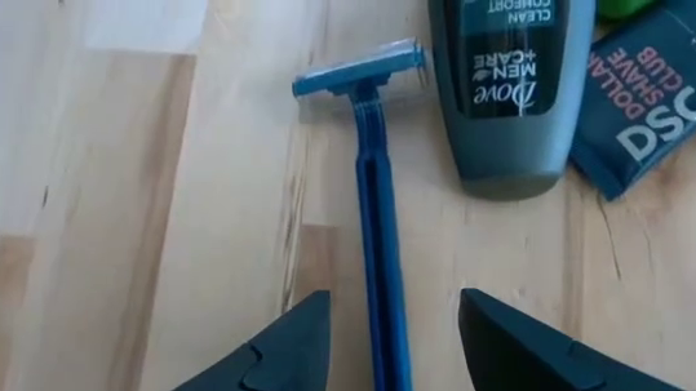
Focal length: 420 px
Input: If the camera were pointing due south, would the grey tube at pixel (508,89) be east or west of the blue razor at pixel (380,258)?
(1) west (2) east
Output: (1) west
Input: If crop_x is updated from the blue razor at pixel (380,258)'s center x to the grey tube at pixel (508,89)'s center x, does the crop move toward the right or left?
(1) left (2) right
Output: (2) right
